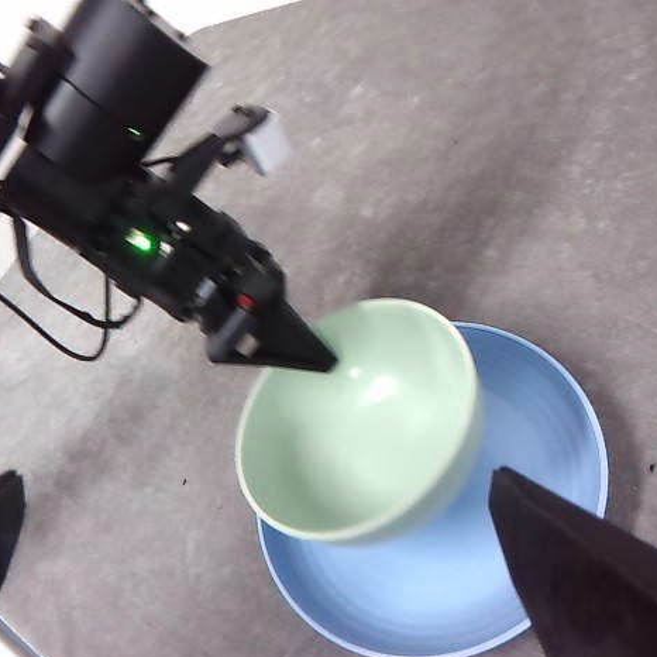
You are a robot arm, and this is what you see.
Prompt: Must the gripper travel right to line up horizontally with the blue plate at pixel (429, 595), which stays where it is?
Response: Yep.

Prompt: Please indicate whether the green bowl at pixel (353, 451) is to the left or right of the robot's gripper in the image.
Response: Right.

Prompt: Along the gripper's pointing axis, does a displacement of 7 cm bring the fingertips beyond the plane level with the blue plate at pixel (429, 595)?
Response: Nope.

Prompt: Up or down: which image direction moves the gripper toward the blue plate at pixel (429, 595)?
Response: Down.

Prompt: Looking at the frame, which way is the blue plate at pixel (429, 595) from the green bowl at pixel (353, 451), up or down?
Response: Down.

